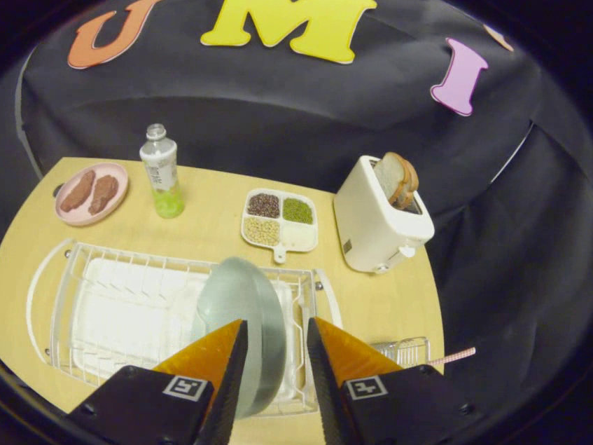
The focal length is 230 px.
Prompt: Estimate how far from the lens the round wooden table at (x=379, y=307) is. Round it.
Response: 43 centimeters

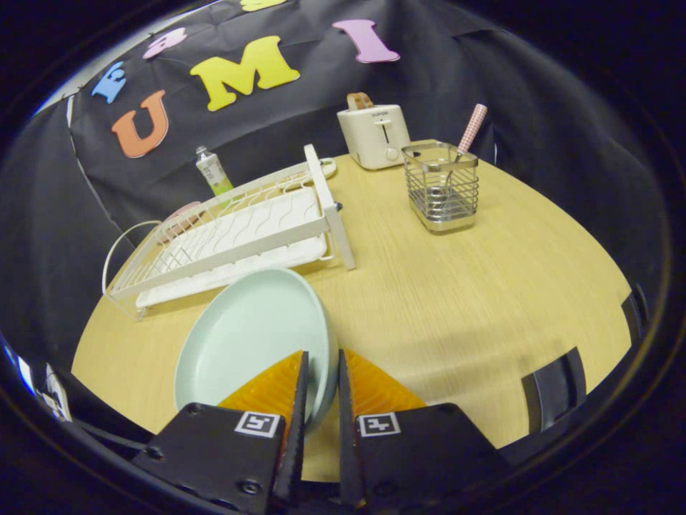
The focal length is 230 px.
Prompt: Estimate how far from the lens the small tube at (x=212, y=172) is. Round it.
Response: 48 centimeters

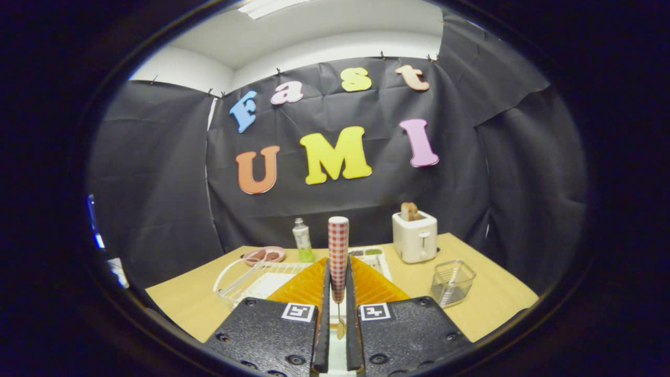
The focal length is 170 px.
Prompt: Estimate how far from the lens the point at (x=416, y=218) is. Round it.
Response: 55 centimeters

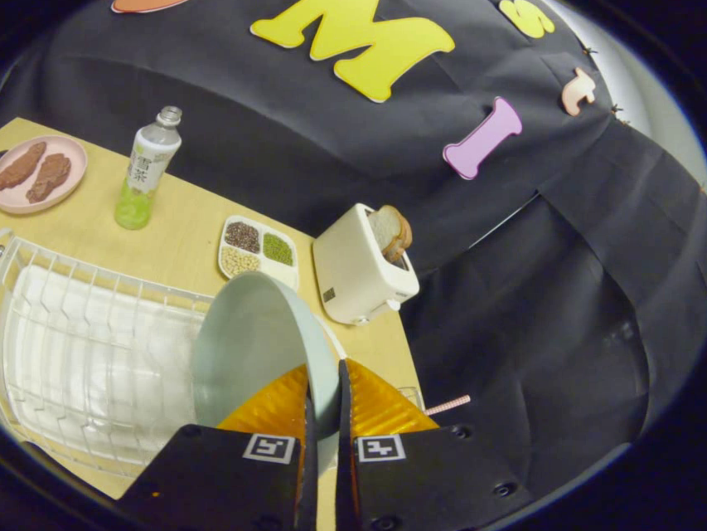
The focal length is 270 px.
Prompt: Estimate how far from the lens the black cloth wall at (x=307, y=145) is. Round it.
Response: 55 centimeters

